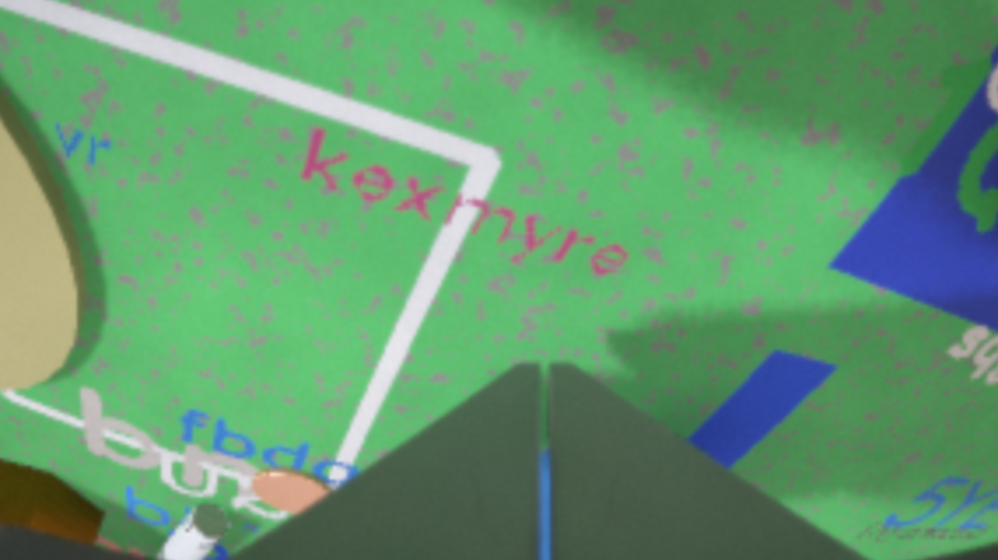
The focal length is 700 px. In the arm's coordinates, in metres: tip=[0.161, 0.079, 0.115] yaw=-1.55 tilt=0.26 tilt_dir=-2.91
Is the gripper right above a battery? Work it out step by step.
Battery: at (197, 537)
Where the gripper would land: (539, 300)
Gap right in the picture ≈ -0.088 m
Gap up in the picture ≈ -0.073 m
Picture right, in the arm's axes = (cos(yaw), sin(yaw)) = (cos(-1.55), sin(-1.55)) = (0.021, -1.000)
Picture up, in the arm's axes = (-sin(yaw), cos(yaw)) = (1.000, 0.021)
Move = gap right × picture right + gap up × picture up = -0.088 × (0.021, -1.000) + (-0.073) × (1.000, 0.021) = (-0.075, 0.086) m
Goal = tip + move = (0.161, 0.079) + (-0.075, 0.086) = (0.086, 0.165) m
Distance to move = √((-0.075)² + 0.086²) = 0.114 m
Lined up (within 0.02 m)? 0.114 ≥ 0.02, so no
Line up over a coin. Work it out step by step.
Coin: at (288, 488)
Where the gripper would land: (539, 300)
Gap right in the picture ≈ -0.059 m
Gap up in the picture ≈ -0.059 m
Picture right, in the arm's axes = (cos(yaw), sin(yaw)) = (cos(-1.55), sin(-1.55)) = (0.021, -1.000)
Picture up, in the arm's axes = (-sin(yaw), cos(yaw)) = (1.000, 0.021)
Move = gap right × picture right + gap up × picture up = -0.059 × (0.021, -1.000) + (-0.059) × (1.000, 0.021) = (-0.060, 0.058) m
Goal = tip + move = (0.161, 0.079) + (-0.060, 0.058) = (0.101, 0.137) m
Distance to move = √((-0.060)² + 0.058²) = 0.083 m
Lined up before moving (within 0.02 m)? 0.083 ≥ 0.02, so no
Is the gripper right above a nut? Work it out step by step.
Nut: at (29, 505)
Where the gripper would land: (539, 300)
Gap right in the picture ≈ -0.137 m
Gap up in the picture ≈ -0.064 m
Picture right, in the arm's axes = (cos(yaw), sin(yaw)) = (cos(-1.55), sin(-1.55)) = (0.021, -1.000)
Picture up, in the arm's axes = (-sin(yaw), cos(yaw)) = (1.000, 0.021)
Move = gap right × picture right + gap up × picture up = -0.137 × (0.021, -1.000) + (-0.064) × (1.000, 0.021) = (-0.067, 0.136) m
Goal = tip + move = (0.161, 0.079) + (-0.067, 0.136) = (0.094, 0.215) m
Distance to move = √((-0.067)² + 0.136²) = 0.152 m
Lined up (within 0.02 m)? 0.152 ≥ 0.02, so no
